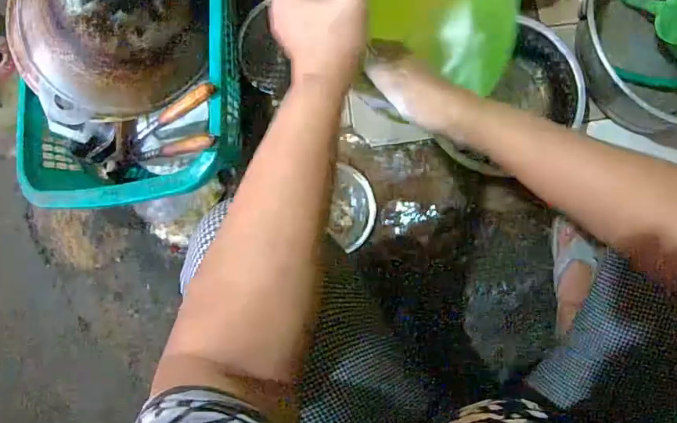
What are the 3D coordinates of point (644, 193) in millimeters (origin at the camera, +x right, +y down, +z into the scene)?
(225, -4, 307)

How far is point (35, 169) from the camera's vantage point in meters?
0.730

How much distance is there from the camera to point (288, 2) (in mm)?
361

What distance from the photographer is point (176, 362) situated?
323 millimetres

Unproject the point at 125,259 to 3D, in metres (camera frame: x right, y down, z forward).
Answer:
(-0.451, 0.118, 0.958)

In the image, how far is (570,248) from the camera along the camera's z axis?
2.289 feet

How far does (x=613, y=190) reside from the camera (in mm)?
320

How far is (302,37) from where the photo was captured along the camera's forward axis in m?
0.355

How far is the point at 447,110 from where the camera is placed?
0.374 meters

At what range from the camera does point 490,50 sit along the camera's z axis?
0.489 metres

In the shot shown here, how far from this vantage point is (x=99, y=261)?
37.76 inches
